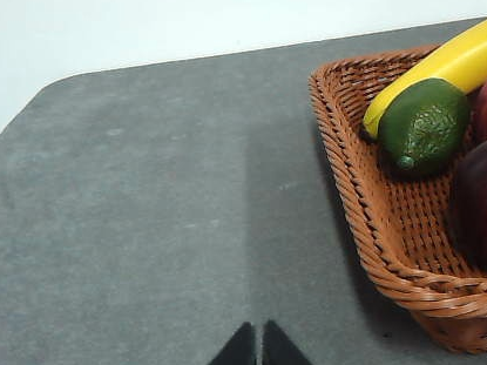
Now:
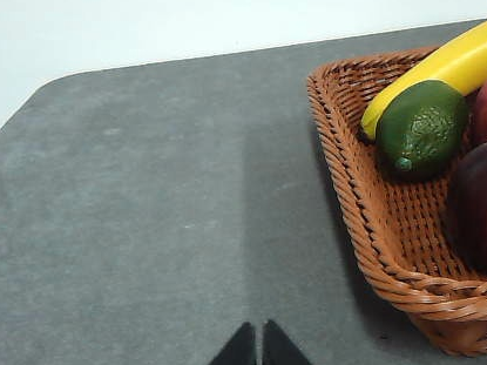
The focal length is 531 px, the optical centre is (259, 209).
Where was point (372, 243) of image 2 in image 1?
[375, 241]
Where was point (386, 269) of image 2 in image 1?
[389, 267]
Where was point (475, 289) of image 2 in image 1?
[478, 286]
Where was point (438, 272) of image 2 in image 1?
[440, 270]
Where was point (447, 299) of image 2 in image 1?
[450, 297]
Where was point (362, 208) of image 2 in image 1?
[364, 206]
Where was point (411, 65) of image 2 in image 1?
[412, 63]
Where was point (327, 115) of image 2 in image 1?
[330, 114]
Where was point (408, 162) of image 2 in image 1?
[411, 160]
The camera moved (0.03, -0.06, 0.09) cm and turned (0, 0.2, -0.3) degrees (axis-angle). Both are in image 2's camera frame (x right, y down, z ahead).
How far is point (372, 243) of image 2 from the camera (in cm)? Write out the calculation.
In image 1: (375, 241)
Lens distortion: small
Corrected for the turn = (375, 241) rotated by (0, -0.2, 0.3) degrees = (373, 242)
Disparity in x = 373 - 372 = 1 px, too small to triangulate
Estimated depth ~ 23.9 cm
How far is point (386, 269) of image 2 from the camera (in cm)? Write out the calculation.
In image 1: (389, 267)
Lens distortion: small
Corrected for the turn = (389, 267) rotated by (0, -0.2, 0.3) degrees = (387, 268)
Disparity in x = 387 - 386 = 1 px, too small to triangulate
Estimated depth ~ 22.0 cm
